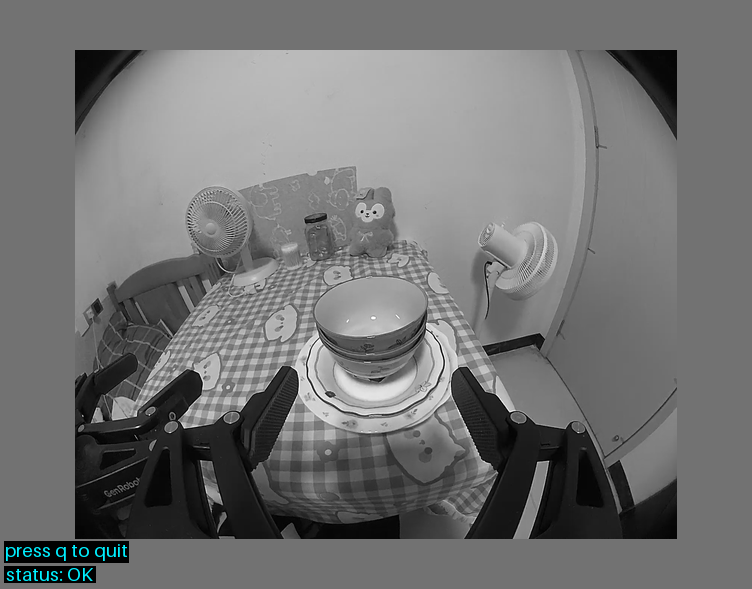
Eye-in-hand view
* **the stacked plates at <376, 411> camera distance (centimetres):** 22.8
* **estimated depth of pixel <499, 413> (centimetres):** 7.5
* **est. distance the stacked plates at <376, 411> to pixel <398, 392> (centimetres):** 5.2
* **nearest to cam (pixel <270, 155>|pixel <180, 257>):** pixel <270, 155>
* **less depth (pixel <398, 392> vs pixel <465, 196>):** pixel <398, 392>
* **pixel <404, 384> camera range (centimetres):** 28.2
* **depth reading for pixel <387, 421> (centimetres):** 22.4
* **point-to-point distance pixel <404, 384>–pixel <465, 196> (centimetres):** 71.9
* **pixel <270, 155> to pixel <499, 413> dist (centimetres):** 82.8
